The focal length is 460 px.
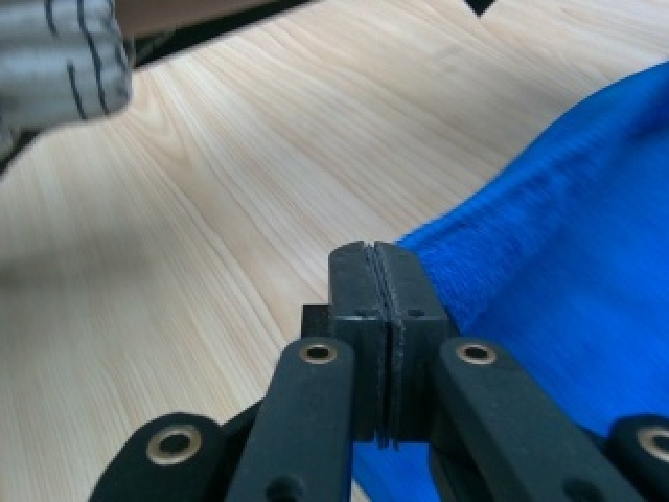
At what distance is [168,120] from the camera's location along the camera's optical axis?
29.4 cm

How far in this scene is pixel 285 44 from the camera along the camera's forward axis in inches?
13.59

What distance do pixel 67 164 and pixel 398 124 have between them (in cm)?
20.1

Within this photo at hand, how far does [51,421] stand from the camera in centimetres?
16.6

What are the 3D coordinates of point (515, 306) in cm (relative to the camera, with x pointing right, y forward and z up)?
(6.7, 17.0, -2.1)

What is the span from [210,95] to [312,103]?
0.075 m

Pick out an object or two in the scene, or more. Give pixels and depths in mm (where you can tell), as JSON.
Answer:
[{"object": "towel", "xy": [640, 252], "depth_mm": 170}, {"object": "blurred sleeve", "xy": [3, 72]}]

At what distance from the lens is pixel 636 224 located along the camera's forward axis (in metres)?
0.178

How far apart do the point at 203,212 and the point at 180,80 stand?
14.9cm

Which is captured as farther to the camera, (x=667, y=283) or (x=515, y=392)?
(x=667, y=283)

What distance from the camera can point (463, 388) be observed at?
0.062 meters

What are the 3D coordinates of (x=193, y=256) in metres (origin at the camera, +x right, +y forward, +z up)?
(-0.066, 0.212, -0.002)

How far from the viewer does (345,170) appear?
24.0 centimetres

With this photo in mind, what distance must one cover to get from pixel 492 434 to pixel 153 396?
0.147 metres

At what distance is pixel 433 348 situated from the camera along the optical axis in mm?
77

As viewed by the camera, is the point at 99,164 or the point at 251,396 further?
the point at 99,164

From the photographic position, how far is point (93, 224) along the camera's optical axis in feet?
0.772

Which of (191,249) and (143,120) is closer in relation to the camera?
(191,249)
